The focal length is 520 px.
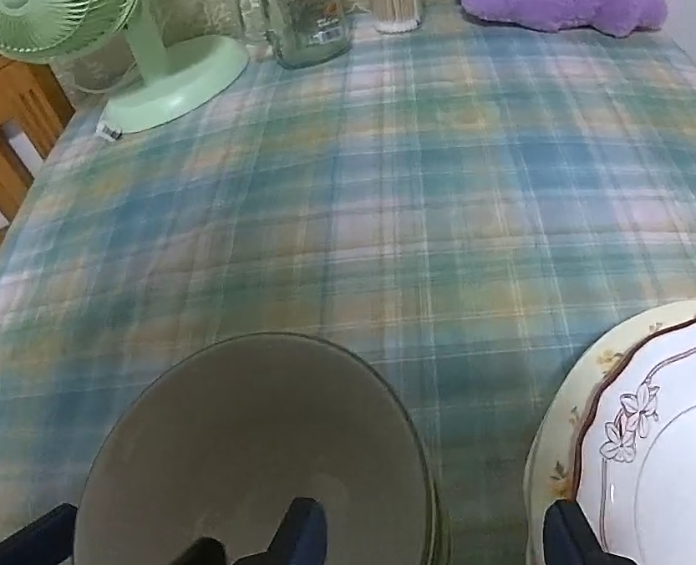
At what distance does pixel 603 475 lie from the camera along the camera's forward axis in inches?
6.47

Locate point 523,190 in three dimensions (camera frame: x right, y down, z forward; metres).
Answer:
(0.115, -0.064, 0.329)

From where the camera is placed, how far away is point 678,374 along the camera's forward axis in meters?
0.19

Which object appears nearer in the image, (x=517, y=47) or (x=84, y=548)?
(x=84, y=548)

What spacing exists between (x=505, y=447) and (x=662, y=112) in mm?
332

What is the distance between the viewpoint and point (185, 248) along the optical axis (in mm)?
358

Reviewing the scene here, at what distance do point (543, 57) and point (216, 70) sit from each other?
0.32m

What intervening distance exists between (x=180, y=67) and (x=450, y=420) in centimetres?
47.9

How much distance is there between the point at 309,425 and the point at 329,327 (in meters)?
0.13

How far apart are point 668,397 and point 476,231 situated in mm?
160

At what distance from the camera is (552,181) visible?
33.0cm

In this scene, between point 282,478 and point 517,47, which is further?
point 517,47

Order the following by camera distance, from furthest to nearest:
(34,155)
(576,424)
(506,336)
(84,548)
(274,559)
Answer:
(34,155)
(506,336)
(576,424)
(84,548)
(274,559)

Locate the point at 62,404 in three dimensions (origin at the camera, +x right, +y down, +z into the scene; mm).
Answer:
(-194, 70, 300)

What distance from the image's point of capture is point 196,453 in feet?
0.55

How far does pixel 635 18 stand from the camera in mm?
439

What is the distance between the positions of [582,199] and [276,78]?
0.32 m

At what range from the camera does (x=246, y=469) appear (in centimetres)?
16.6

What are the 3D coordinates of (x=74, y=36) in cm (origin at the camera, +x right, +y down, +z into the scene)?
(-24.8, -22.8, 37.6)

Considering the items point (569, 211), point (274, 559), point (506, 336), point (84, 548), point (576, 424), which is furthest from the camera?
point (569, 211)

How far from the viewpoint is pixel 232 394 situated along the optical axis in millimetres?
172

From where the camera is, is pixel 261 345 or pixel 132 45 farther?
pixel 132 45

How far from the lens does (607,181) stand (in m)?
0.32
